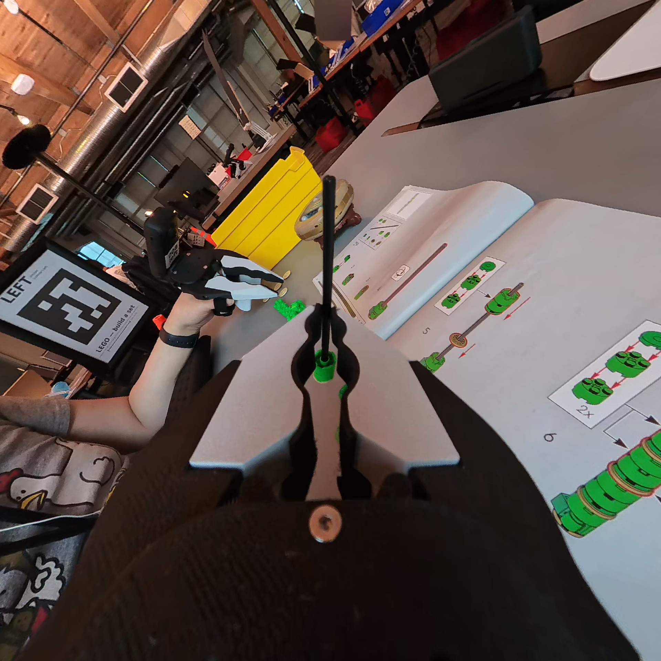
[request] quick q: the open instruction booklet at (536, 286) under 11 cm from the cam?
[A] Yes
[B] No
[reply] B
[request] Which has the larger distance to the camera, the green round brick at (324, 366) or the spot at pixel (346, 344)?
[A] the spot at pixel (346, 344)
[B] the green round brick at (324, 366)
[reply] B
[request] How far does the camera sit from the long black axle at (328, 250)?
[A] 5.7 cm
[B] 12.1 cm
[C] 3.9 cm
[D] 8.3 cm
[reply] B
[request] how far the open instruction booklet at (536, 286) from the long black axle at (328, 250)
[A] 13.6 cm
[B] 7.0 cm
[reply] A
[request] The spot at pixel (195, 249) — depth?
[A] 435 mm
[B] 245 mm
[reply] A
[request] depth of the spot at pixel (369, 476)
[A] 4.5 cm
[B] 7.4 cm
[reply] B
